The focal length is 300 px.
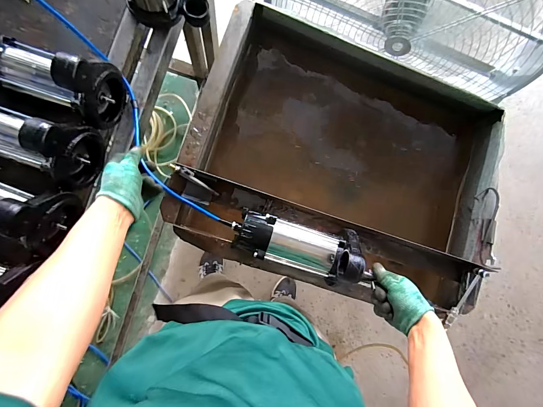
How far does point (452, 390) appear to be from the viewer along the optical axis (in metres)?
0.422

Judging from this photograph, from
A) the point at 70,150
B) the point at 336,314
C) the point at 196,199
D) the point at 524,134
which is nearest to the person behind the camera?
the point at 70,150

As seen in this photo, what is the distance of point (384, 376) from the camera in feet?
4.229

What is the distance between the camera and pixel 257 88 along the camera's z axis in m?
0.790

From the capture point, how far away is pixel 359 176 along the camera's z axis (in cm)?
86.3

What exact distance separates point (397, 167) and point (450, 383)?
56.0 centimetres

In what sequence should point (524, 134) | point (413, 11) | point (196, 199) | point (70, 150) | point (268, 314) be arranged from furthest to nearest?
1. point (524, 134)
2. point (413, 11)
3. point (196, 199)
4. point (70, 150)
5. point (268, 314)

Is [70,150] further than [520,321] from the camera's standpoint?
No

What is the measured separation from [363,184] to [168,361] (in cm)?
67.8

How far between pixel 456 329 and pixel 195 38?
1789 mm

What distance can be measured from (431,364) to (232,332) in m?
0.326

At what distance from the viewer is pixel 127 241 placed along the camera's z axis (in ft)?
4.437

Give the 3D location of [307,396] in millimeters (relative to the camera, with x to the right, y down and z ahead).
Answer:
(38, 203, 303)

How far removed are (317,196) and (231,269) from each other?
0.714 meters

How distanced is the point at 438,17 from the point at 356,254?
2.708 ft

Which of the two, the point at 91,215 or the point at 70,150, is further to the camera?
the point at 70,150

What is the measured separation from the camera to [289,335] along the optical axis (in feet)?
1.422

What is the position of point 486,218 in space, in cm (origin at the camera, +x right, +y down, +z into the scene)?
(53.3, 3.8, 70.7)

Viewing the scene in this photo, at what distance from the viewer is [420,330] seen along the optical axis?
0.501m

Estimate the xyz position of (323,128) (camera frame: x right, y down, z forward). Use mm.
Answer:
(138, -195, 782)

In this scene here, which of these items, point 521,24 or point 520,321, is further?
point 520,321

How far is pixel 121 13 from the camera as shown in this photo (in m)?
0.665

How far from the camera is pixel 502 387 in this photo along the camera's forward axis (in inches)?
58.03
